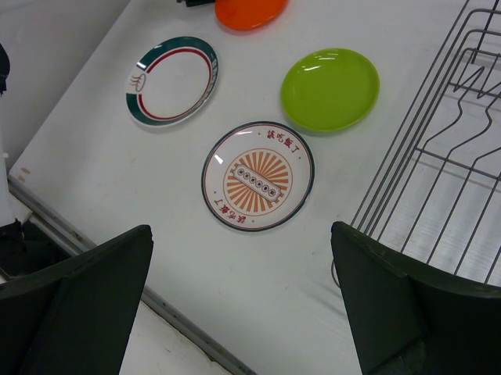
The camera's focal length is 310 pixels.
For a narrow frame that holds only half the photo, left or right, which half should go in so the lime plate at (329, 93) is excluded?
Left.

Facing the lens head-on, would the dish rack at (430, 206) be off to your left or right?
Left.

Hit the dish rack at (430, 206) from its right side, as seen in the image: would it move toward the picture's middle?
Yes.

